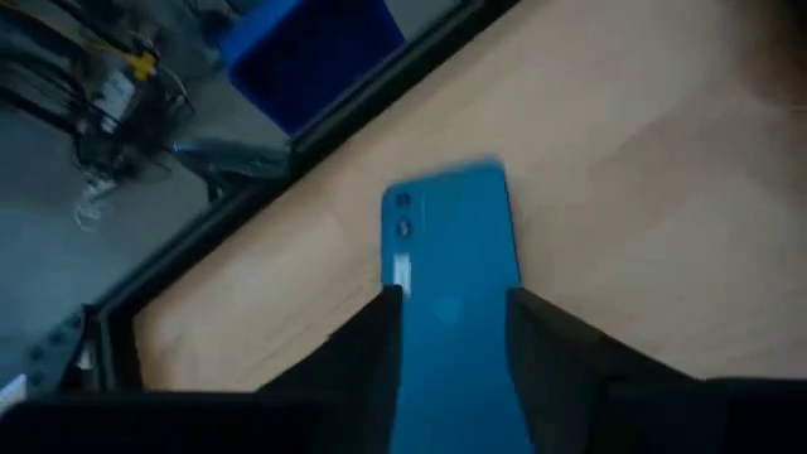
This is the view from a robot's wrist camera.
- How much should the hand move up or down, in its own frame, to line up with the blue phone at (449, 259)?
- 3.9 centimeters down
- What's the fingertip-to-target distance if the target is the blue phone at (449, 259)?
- 12.4 centimeters
